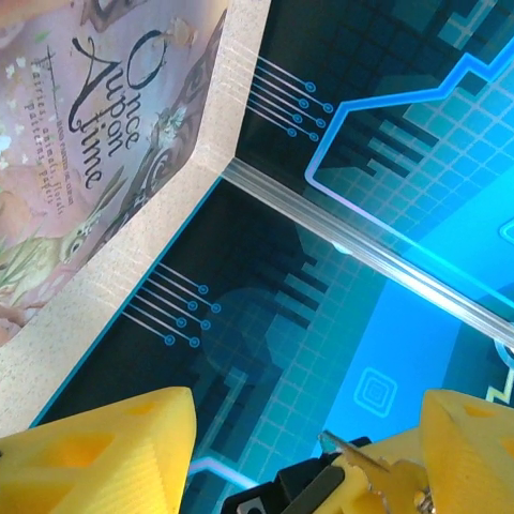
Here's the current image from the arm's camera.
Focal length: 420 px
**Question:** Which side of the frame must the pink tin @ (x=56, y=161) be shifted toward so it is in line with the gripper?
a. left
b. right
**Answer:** b. right

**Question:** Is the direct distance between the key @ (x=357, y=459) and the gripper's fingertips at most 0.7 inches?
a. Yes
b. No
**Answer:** b. No

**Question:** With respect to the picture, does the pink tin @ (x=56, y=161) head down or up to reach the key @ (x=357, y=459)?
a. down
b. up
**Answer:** a. down

